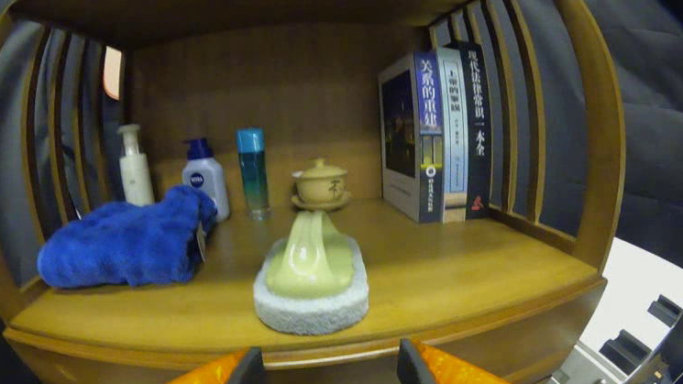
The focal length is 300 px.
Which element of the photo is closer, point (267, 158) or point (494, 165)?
point (494, 165)

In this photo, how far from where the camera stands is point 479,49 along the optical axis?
0.321 m

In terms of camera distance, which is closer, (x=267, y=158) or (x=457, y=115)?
(x=457, y=115)

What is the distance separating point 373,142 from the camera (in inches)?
19.79

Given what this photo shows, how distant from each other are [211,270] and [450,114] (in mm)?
324

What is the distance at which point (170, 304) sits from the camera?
0.607ft

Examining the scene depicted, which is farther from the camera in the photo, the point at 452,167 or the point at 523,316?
the point at 452,167

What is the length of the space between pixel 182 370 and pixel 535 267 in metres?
0.287

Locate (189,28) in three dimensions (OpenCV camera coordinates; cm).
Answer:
(-23.7, -32.0, 37.4)

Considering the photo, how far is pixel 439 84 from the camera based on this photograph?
12.82 inches

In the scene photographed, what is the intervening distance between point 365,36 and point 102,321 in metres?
0.565

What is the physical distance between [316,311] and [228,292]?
91 mm

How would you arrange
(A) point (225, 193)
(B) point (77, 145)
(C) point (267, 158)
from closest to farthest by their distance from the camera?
1. (B) point (77, 145)
2. (A) point (225, 193)
3. (C) point (267, 158)

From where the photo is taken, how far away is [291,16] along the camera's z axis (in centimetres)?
40.8

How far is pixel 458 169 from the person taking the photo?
34.9 centimetres

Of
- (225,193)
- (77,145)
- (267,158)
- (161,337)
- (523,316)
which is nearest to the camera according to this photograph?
(161,337)

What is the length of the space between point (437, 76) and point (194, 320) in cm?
37.0

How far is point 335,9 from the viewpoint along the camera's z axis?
0.392 metres

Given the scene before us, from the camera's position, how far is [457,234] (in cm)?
31.6

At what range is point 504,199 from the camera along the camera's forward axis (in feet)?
1.116

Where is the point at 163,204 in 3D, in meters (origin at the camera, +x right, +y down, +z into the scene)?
(-0.183, 0.009, 0.273)

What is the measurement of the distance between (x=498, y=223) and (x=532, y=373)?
21.4 cm

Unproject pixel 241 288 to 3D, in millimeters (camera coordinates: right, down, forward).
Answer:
(-78, 85, 215)
